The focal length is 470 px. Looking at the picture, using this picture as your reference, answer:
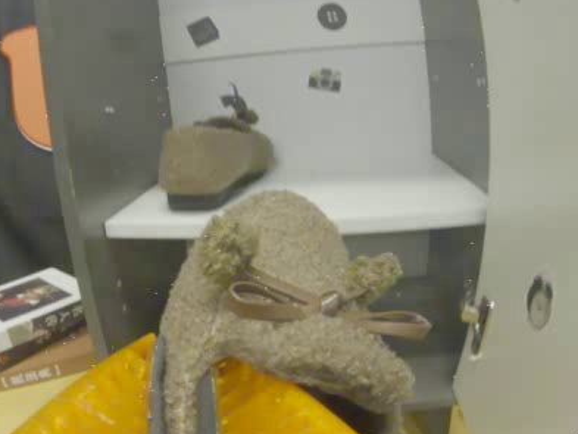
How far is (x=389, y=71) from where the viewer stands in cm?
57.9

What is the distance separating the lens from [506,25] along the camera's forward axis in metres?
0.29

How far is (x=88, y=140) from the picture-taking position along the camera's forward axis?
373 mm

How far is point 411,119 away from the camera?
602 mm

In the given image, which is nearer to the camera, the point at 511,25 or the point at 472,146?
the point at 511,25

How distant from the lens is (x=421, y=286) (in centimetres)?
64.6

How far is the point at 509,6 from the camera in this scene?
27.3cm

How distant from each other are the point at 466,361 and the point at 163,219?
33.1 centimetres

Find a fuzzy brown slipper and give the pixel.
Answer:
(283, 300)

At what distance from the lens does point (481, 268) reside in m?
0.41

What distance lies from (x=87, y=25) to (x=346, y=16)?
33.6 centimetres

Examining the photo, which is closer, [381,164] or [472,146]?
[472,146]

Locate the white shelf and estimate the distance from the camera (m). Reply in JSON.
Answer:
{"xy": [393, 203], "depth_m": 0.422}

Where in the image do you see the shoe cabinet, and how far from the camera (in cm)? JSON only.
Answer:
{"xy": [97, 58], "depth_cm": 38.4}

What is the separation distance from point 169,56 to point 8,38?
476mm

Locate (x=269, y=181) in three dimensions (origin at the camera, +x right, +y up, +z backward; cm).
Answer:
(-2.1, 4.4, -52.1)

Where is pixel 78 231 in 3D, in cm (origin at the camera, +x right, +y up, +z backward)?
(-17.2, -1.7, -36.5)

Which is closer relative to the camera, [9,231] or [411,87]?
[411,87]

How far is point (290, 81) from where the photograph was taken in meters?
0.59

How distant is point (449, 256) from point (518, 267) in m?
0.22

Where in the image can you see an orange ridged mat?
(97, 418)
